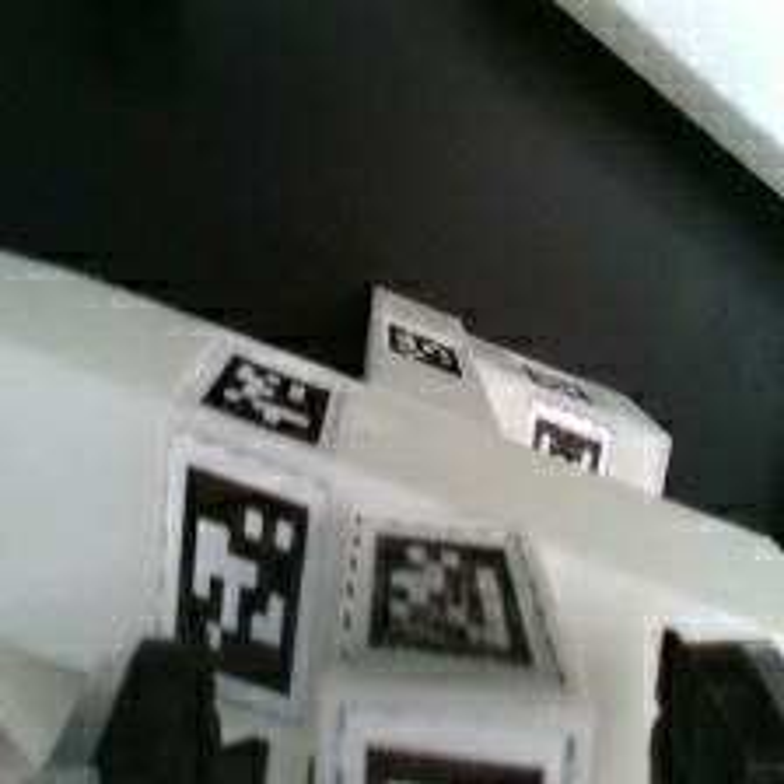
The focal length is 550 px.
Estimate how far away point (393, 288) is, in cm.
18.5
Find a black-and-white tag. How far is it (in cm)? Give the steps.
Location: (243, 544)
Edge pixels: (166, 568), (313, 584)
Apparent span = √((313 − 166)² + (584 − 568)²) = 148 px
Actual span ≈ 2.5 cm
Distance = focal length × actual span / apparent span = 550 × 2.5 / 148 = 9.3 cm
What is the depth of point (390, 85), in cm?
17.5
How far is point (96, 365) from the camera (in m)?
0.093
